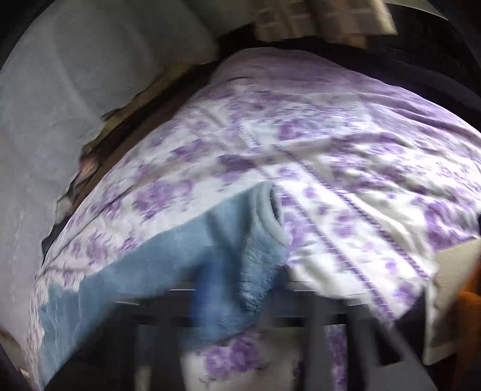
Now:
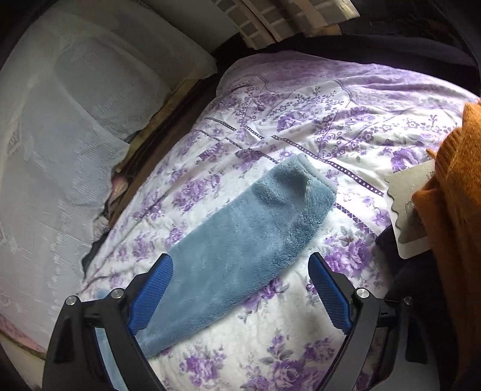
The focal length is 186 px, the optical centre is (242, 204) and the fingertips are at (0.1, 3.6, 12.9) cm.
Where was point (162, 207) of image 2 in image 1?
[121, 208]
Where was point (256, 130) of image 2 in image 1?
[250, 132]
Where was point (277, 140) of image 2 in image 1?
[276, 151]
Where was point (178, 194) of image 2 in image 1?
[140, 195]
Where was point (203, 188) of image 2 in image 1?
[170, 194]
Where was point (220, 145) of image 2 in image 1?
[200, 142]
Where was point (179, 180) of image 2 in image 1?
[145, 177]
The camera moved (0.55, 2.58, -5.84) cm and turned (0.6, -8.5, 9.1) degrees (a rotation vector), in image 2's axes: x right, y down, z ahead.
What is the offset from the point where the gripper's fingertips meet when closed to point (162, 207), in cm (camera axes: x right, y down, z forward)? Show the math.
Match in image 1: (121, 208)
Lens distortion: too large to triangulate
Estimated depth ≈ 31.5 cm
Right of the camera ≈ -14.4 cm
Down from the camera ≈ 0.6 cm
Offset = (right, down, depth) - fingertips = (-14.4, 0.6, 31.5) - (0.1, 3.6, 12.9) = (-14.5, -3.0, 18.6) cm
Between the fingers? no
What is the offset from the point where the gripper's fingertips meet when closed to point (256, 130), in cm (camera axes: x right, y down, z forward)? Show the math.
Match in image 1: (250, 132)
Lens distortion: too large to triangulate
Estimated depth ≈ 26.5 cm
Right of the camera ≈ 2.2 cm
Down from the camera ≈ -11.2 cm
Offset = (right, down, depth) - fingertips = (2.2, -11.2, 26.5) - (0.1, 3.6, 12.9) = (2.1, -14.8, 13.6) cm
Between the fingers? no
